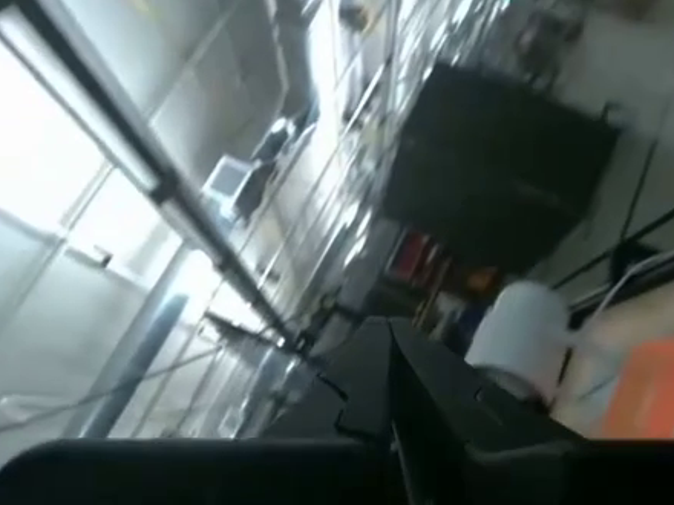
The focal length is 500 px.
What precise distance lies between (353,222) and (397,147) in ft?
2.940

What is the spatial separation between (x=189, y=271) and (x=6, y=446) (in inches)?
67.98

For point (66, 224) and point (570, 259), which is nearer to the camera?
point (66, 224)

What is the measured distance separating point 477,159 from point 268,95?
1916 mm

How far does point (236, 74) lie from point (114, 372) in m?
2.475

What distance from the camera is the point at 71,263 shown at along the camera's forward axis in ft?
10.505

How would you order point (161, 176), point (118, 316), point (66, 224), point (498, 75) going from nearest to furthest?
point (161, 176) → point (66, 224) → point (118, 316) → point (498, 75)

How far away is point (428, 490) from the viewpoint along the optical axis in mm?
75

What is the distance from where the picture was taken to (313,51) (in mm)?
4356

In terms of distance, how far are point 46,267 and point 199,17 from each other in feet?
5.990

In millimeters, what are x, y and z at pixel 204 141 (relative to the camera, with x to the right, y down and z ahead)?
(-994, -832, 3744)

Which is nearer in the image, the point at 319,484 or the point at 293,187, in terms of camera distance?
the point at 319,484

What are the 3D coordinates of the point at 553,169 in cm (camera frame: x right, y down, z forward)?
(184.6, -71.1, 422.4)

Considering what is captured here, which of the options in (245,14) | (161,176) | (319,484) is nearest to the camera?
(319,484)

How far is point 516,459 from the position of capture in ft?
0.154

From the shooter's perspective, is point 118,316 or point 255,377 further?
point 255,377

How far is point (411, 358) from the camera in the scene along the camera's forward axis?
84 mm

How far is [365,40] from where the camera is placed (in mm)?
4694

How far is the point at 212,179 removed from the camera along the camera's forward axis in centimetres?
401.7

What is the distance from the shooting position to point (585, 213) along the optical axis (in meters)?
4.066

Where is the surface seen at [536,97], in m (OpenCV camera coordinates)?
(1.782, -1.386, 4.417)

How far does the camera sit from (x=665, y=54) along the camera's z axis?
402.1cm

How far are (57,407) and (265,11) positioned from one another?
327.1 centimetres
